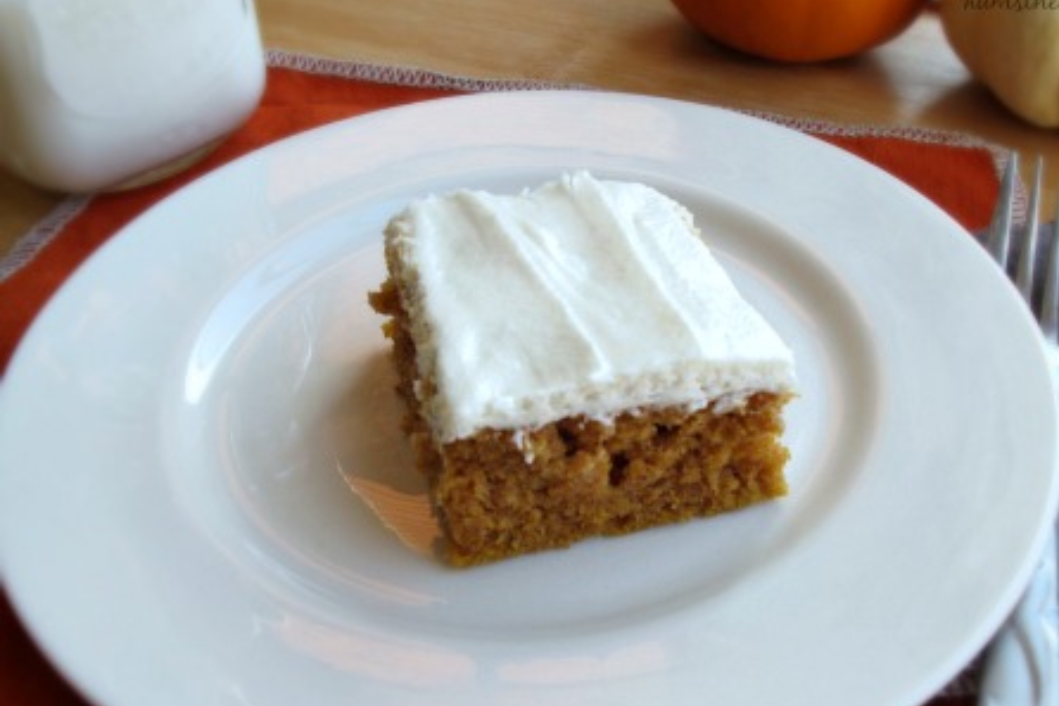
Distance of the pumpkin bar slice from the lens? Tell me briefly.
0.310 metres or so.
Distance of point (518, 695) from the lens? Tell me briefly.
0.289 metres or so.
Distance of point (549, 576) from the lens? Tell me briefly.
0.320 metres or so.
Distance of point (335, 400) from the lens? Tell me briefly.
0.352 metres or so.
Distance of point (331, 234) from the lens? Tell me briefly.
0.381 metres or so.
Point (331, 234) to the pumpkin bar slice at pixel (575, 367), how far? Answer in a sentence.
That's roughly 0.095 metres.
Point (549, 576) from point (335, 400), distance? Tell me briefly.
Somewhere around 0.063 metres.
